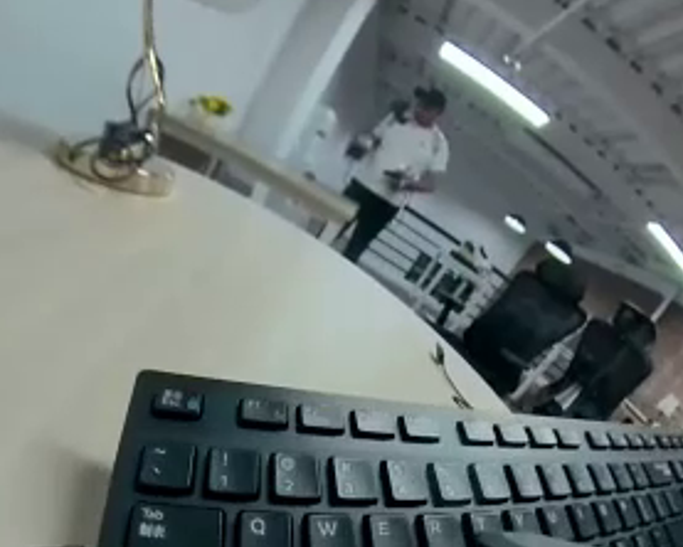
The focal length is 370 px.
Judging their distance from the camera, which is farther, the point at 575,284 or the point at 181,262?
the point at 575,284

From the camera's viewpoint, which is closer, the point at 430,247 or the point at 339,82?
the point at 339,82

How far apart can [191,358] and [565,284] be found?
218.4 cm

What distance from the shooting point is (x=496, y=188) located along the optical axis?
608.1 centimetres

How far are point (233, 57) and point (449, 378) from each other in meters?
2.18

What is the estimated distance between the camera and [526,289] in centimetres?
209.4

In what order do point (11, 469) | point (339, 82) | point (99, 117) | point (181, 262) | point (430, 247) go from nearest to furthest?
1. point (11, 469)
2. point (181, 262)
3. point (99, 117)
4. point (339, 82)
5. point (430, 247)

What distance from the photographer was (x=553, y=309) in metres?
1.91

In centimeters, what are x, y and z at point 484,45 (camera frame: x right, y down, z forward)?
(168.2, -269.9, 415.5)

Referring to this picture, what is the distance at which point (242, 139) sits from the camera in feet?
9.05

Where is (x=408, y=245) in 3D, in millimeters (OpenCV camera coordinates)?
(969, -425, 5548)

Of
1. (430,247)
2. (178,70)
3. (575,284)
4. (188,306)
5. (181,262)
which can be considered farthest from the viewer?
(430,247)

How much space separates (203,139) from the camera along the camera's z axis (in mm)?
1531

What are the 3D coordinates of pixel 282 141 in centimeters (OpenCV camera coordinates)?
(-44.0, -103.8, 290.0)

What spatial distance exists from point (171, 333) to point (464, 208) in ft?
21.29

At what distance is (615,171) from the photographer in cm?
464.9

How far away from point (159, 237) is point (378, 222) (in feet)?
8.15

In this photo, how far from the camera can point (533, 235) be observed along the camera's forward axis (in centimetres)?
628.6

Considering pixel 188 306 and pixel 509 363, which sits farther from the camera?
pixel 509 363

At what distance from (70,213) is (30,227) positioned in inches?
2.20

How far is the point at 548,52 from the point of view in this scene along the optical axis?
2.87 m

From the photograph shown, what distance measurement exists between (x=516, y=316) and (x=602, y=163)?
408.6 centimetres

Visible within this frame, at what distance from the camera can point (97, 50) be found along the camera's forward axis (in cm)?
103.5
